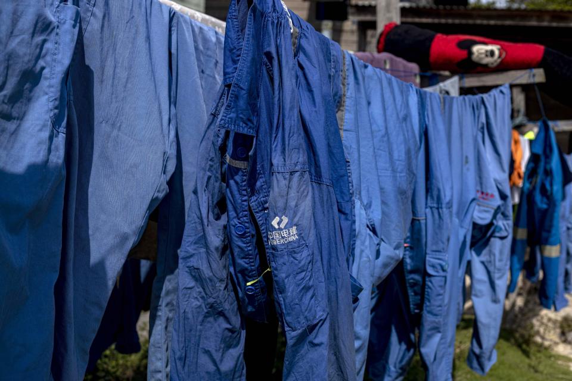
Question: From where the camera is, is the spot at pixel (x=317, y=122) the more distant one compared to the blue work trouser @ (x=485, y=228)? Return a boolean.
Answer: False

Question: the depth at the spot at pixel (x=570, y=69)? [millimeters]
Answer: 2791 millimeters.

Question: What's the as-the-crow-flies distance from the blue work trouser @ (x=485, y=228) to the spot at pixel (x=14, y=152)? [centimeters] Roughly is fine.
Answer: 170 centimeters.

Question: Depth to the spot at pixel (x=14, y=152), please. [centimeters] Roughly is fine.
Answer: 135 centimeters.

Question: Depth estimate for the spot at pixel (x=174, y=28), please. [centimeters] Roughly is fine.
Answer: 165 centimeters.

